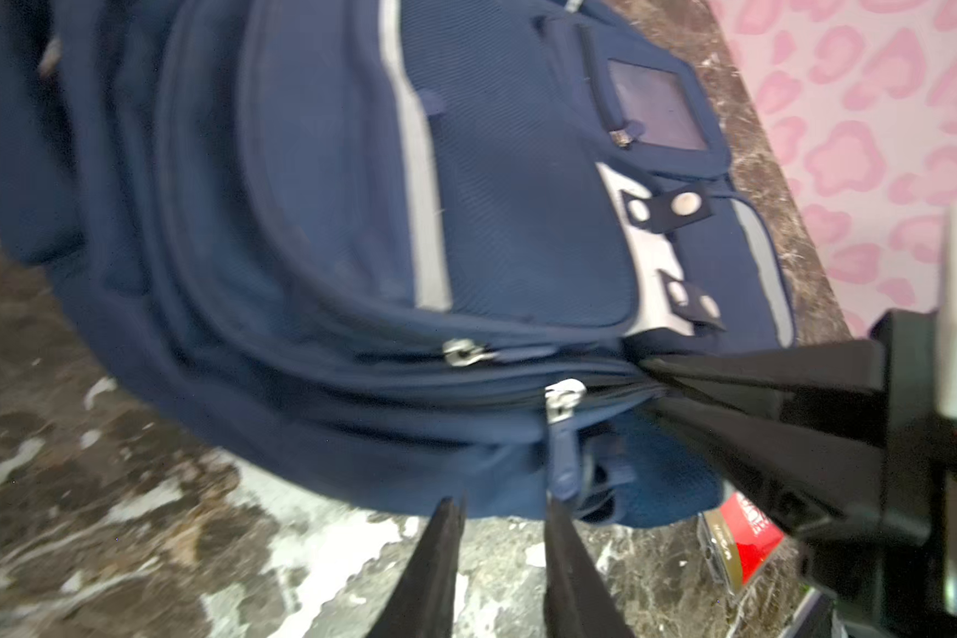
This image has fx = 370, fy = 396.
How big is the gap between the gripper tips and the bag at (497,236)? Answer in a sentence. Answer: Measured at the fingertips, my distance to the bag at (497,236) is 90mm.
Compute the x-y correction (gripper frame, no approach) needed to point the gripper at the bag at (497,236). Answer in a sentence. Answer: The alignment correction needed for the bag at (497,236) in the gripper's own frame is 2mm to the right and 47mm up.
